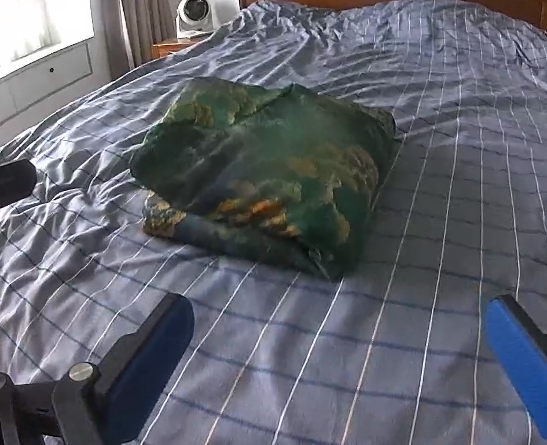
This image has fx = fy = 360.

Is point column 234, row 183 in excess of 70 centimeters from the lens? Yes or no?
no
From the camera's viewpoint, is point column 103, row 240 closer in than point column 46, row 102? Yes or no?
yes
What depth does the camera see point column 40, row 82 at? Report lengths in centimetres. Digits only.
179
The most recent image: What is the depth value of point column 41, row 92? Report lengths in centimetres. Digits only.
183
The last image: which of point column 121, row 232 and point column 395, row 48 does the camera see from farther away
point column 395, row 48
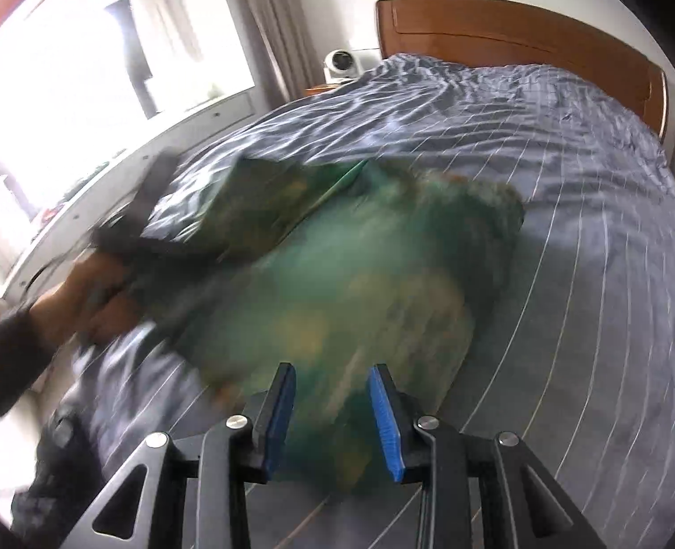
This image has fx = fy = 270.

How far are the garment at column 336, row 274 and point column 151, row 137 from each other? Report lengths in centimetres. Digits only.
214
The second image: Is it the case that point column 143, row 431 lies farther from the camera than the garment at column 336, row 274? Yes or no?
yes
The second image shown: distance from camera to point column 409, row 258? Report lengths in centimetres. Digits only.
17
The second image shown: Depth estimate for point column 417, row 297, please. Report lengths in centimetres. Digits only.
16
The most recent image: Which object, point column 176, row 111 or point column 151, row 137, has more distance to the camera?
point column 176, row 111
